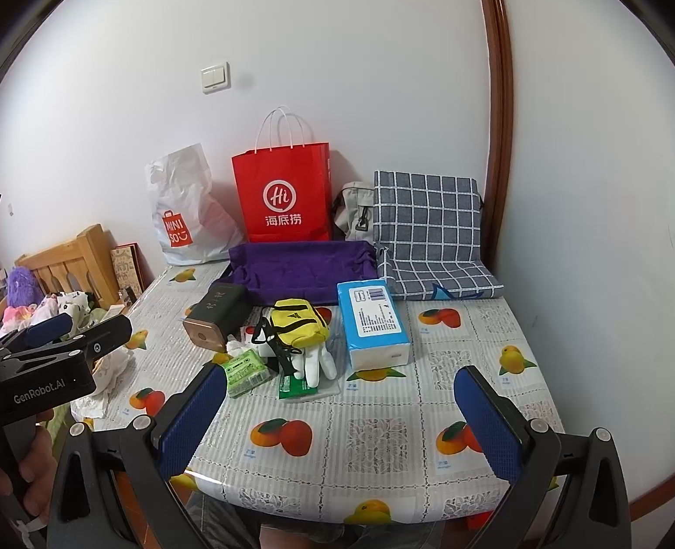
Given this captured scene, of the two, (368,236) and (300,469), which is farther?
(368,236)

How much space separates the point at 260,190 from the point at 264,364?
44.4cm

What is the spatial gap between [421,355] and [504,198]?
57.5cm

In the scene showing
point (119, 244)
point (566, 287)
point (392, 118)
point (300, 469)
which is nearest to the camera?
point (300, 469)

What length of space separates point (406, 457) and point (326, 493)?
107 mm

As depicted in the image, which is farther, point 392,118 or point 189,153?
point 392,118

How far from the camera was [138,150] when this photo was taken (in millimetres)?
665

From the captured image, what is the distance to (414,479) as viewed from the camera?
0.24 metres

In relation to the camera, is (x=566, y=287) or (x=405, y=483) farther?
(x=566, y=287)

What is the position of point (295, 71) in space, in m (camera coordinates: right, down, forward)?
(-0.116, -0.553, 0.573)

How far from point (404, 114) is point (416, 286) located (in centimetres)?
47.7

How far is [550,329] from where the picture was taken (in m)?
0.47

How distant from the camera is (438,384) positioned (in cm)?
35.2

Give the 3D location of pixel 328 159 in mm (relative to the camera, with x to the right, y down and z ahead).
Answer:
(-23, -301, 660)

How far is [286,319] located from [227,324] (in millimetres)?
128

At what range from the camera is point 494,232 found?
73.1 cm

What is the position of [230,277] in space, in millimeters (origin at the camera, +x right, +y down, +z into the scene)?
(-251, 5, 598)

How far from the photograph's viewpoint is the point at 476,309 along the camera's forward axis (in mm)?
489

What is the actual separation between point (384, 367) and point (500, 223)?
61.7 cm

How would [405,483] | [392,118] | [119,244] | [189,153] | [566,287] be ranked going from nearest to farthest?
[405,483], [566,287], [189,153], [392,118], [119,244]

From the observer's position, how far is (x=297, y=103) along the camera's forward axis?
623 millimetres

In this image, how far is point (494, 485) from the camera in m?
0.21

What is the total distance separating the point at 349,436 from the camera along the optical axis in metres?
0.30
